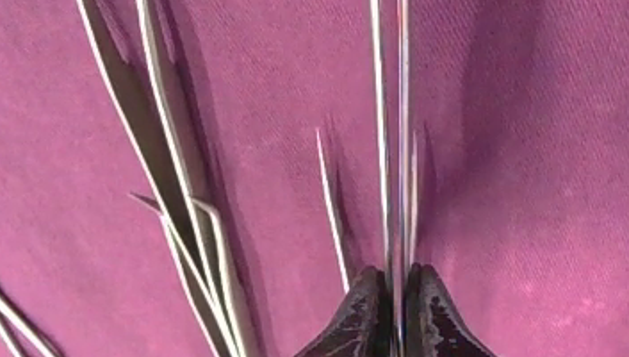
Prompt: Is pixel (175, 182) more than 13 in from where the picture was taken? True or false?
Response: False.

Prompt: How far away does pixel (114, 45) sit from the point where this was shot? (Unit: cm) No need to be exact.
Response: Approx. 14 cm.

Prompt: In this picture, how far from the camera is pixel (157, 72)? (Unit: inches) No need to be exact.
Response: Approx. 5 in.

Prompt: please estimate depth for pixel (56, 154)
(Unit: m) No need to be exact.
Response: Approx. 0.16 m.

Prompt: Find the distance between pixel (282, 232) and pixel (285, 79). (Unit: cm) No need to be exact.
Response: Approx. 4 cm.

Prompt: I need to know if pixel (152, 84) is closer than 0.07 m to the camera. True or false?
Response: False.

